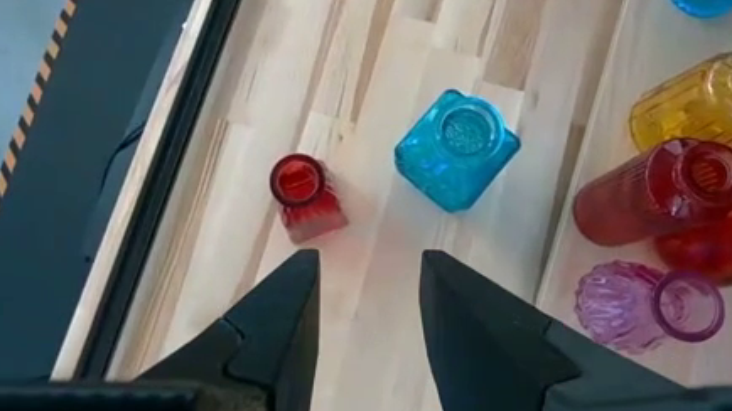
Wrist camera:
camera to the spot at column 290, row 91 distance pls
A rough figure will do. 49 centimetres
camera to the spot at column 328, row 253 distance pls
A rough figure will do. 46 centimetres
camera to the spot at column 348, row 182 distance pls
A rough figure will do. 47 centimetres
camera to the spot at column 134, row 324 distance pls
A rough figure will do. 45 centimetres
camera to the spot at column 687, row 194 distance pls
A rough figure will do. 30 centimetres
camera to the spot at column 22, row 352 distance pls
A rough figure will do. 125 centimetres
